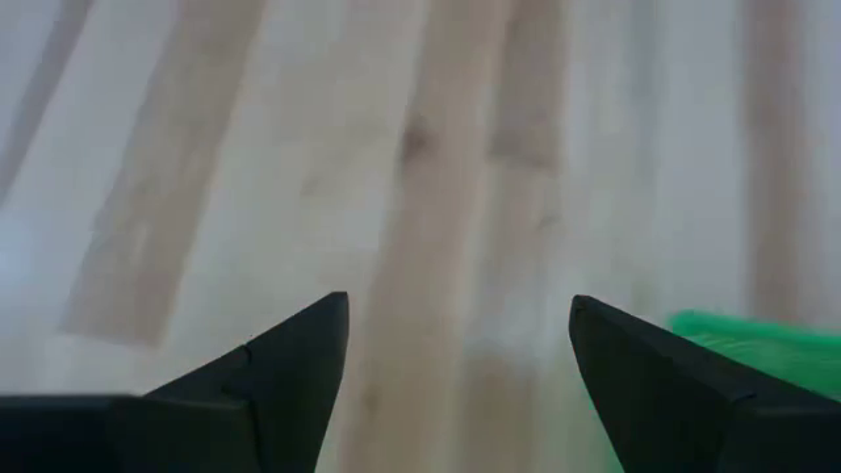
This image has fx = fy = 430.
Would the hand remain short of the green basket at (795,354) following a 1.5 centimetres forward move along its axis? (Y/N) Y.
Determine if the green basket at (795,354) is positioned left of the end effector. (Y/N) N.
